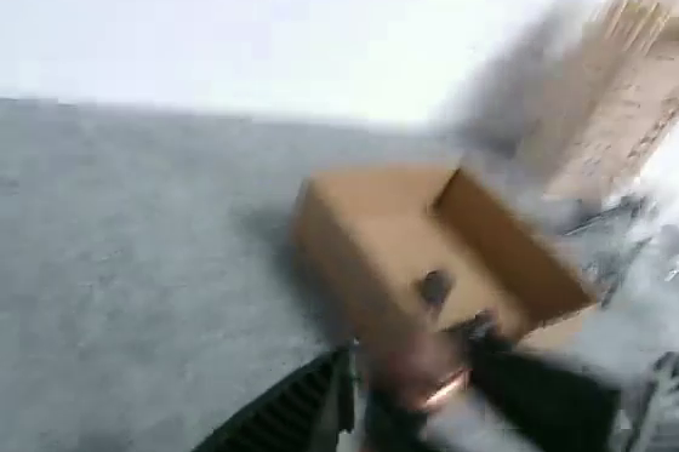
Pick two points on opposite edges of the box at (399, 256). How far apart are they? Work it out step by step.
Real size ≈ 17.1 cm
Opposite edges: (304, 256), (554, 256)
Apparent size = 554 - 304 = 250 px
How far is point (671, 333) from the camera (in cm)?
46.1
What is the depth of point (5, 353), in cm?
24.3
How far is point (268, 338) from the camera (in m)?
0.302
